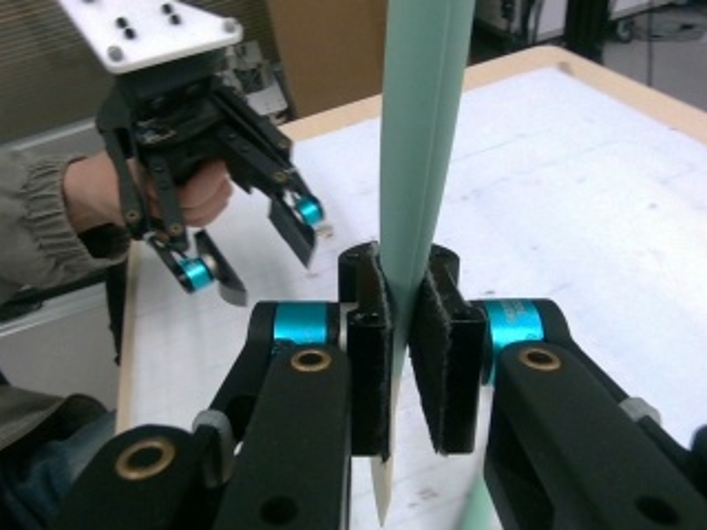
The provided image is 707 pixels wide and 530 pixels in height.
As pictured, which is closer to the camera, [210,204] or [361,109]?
[210,204]

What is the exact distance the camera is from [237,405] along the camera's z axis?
7.2 cm

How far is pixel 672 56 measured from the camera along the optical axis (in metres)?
1.920

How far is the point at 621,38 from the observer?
6.916 feet

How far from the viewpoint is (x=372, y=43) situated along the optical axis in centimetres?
179.9

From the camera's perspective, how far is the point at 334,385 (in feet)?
0.206

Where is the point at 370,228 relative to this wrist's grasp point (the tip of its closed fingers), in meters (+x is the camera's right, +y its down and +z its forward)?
(0.007, -0.038, 0.303)

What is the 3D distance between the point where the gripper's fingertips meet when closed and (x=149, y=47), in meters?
0.186

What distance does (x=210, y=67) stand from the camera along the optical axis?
256 mm

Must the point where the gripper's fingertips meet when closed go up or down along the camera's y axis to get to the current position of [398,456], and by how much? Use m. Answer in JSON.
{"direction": "down", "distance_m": 0.099}

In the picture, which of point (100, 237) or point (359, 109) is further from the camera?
point (359, 109)

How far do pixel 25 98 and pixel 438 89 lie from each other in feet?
9.223

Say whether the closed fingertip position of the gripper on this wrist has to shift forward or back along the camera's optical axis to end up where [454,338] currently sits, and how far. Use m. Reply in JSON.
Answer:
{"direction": "back", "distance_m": 0.033}

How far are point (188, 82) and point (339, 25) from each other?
5.485 feet

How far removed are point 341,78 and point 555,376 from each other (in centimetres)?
193.9

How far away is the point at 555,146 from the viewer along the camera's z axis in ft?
1.499

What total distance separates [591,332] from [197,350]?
0.873 feet

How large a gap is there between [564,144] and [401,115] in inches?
17.39

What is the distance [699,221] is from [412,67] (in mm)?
377

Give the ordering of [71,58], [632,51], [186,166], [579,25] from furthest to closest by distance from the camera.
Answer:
[71,58] > [632,51] > [579,25] > [186,166]

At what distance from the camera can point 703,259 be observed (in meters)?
0.328

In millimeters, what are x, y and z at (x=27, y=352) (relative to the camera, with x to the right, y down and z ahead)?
(-918, 246, 1328)

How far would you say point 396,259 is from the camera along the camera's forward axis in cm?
8.9

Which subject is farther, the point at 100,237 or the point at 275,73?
the point at 275,73

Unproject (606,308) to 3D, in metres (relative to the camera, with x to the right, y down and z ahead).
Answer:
(0.164, 0.028, 0.313)

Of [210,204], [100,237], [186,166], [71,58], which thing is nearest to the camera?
[186,166]

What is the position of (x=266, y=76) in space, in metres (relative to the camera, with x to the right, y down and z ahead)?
(-0.392, -0.848, 2.141)
